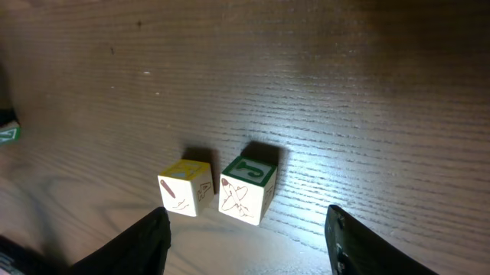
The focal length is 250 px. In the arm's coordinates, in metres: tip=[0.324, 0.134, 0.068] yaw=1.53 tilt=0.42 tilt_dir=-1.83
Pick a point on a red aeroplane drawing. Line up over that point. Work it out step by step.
Red aeroplane drawing: pixel (237, 193)
Going straight down, the gripper lands at: (291, 153)
Offset right in the picture ≈ -0.025 m
Offset up in the picture ≈ -0.021 m
Picture right, in the arm's axes = (cos(yaw), sin(yaw)) = (cos(1.53), sin(1.53)) = (0.041, 0.999)
Picture up, in the arm's axes = (-sin(yaw), cos(yaw)) = (-0.999, 0.041)
Move = offset right * picture right + offset up * picture up = -0.025 * (0.041, 0.999) + (-0.021) * (-0.999, 0.041) = (0.020, -0.026) m
New position = tip + move = (0.324, 0.134) + (0.020, -0.026) = (0.344, 0.108) m
Length of the move = sqrt(0.020^2 + (-0.026)^2) = 0.033 m
Lined up to begin with (within 0.02 m)? 0.033 >= 0.02, so no
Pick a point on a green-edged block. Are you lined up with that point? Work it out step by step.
Green-edged block: pixel (249, 170)
Going straight down, the gripper lands at: (291, 153)
Offset right in the picture ≈ -0.023 m
Offset up in the picture ≈ -0.011 m
Picture right, in the arm's axes = (cos(yaw), sin(yaw)) = (cos(1.53), sin(1.53)) = (0.041, 0.999)
Picture up, in the arm's axes = (-sin(yaw), cos(yaw)) = (-0.999, 0.041)
Move = offset right * picture right + offset up * picture up = -0.023 * (0.041, 0.999) + (-0.011) * (-0.999, 0.041) = (0.010, -0.023) m
New position = tip + move = (0.324, 0.134) + (0.010, -0.023) = (0.334, 0.111) m
Length of the move = sqrt(0.010^2 + (-0.023)^2) = 0.025 m
Lined up (within 0.02 m)? 0.025 >= 0.02, so no
